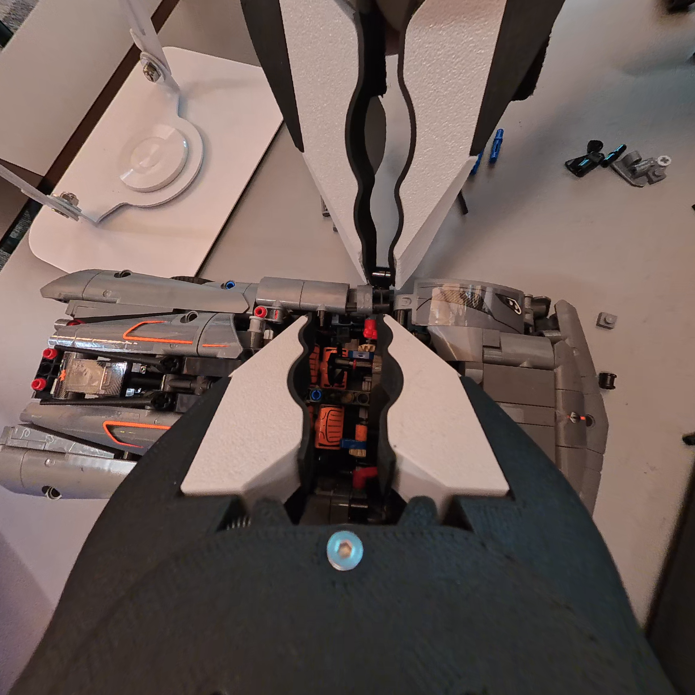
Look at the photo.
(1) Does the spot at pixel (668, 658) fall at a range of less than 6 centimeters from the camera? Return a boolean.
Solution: False
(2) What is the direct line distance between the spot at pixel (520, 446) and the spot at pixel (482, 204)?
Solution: 18.5 centimeters
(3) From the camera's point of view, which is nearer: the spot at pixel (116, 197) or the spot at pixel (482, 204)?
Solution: The spot at pixel (482, 204)
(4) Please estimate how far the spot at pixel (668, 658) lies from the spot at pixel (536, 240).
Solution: 22.0 centimeters
